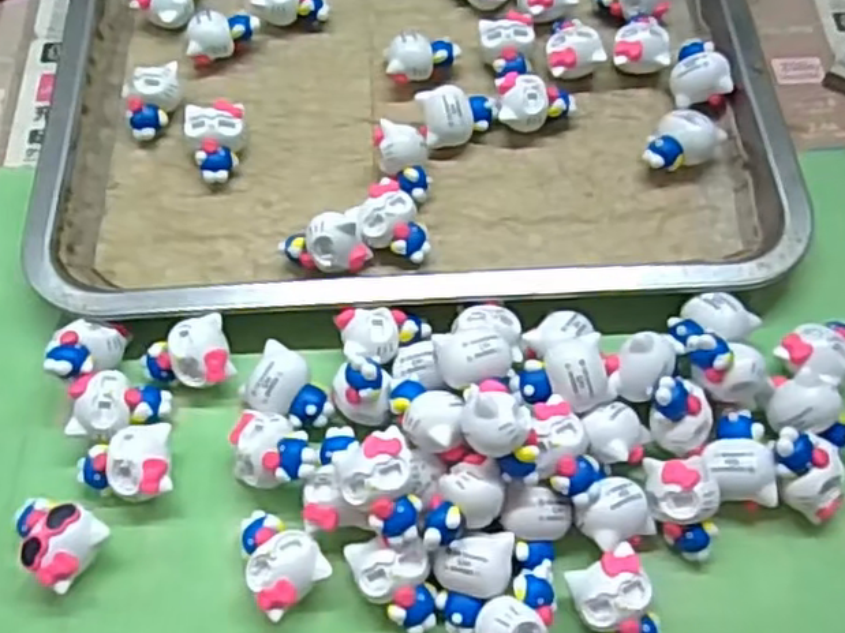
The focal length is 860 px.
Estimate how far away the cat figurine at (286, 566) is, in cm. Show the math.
Edges: (242, 521), (307, 594)
True size ≈ 3.3 cm
Size in pixels = √((307 − 242)² + (594 − 521)²) = 98 px
Distance from the camera = focal length × true size ÷ size in pixels = 860 × 3.3 ÷ 98 = 29.0 cm
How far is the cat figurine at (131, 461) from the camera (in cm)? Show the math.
Edges: (78, 462), (171, 462)
True size ≈ 3.3 cm
Size in pixels = 171 − 78 = 93 px
Distance from the camera = focal length × true size ÷ size in pixels = 860 × 3.3 ÷ 93 = 30.5 cm
